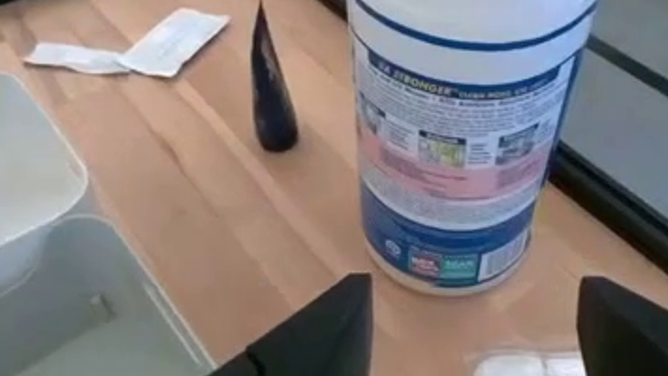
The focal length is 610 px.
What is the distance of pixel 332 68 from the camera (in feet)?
1.66

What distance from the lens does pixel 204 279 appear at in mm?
378

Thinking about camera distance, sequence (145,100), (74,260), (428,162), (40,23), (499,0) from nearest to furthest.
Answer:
1. (499,0)
2. (428,162)
3. (74,260)
4. (145,100)
5. (40,23)

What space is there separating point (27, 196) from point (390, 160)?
26.1cm

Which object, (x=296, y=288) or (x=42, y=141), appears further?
(x=42, y=141)

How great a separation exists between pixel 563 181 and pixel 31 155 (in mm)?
350

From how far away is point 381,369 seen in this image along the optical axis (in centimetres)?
32.8

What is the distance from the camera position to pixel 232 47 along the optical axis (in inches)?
20.91

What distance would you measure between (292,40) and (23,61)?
0.705ft

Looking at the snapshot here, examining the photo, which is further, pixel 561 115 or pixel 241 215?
pixel 241 215

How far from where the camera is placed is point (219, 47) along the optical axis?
532 mm

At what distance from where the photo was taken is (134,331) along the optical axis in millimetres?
351

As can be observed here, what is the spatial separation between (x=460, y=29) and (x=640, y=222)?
0.733 feet

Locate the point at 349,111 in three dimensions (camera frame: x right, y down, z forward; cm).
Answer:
(1.3, -5.8, 47.0)

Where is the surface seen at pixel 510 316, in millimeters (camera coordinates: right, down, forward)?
(103, 75, 341)

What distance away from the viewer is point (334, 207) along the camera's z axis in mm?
408

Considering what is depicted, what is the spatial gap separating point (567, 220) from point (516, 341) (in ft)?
0.32

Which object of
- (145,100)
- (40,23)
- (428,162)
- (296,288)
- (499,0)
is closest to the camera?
(499,0)

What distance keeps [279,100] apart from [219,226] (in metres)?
0.09

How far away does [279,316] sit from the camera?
1.168 feet

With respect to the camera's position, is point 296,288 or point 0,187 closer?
point 296,288

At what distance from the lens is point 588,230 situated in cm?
37.7

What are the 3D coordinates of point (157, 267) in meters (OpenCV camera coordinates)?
(-0.104, 0.048, 0.386)
